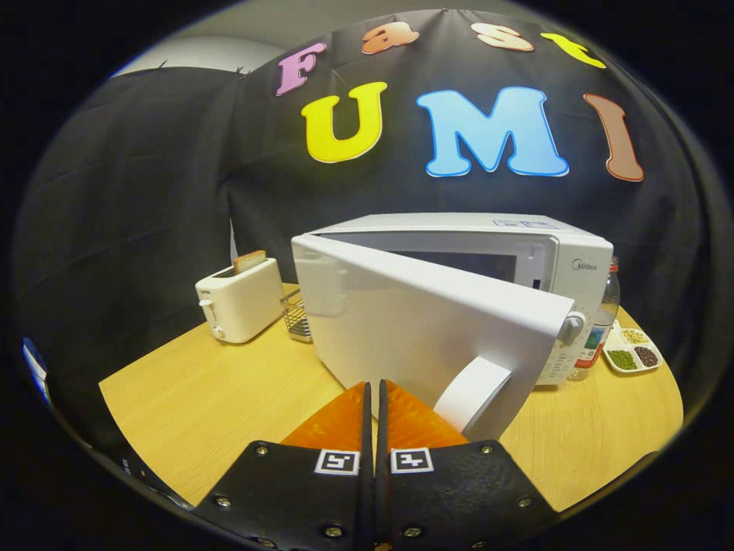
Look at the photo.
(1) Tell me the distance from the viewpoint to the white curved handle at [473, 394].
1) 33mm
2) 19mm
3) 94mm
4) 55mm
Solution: 3
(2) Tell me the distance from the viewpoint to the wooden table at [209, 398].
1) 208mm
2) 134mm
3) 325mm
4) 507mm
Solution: 3
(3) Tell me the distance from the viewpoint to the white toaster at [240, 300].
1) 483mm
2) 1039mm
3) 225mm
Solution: 1
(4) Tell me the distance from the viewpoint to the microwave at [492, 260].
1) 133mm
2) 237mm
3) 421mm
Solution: 2
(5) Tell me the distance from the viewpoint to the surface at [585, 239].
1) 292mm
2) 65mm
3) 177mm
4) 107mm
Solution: 3
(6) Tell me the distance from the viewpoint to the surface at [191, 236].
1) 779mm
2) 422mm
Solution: 1
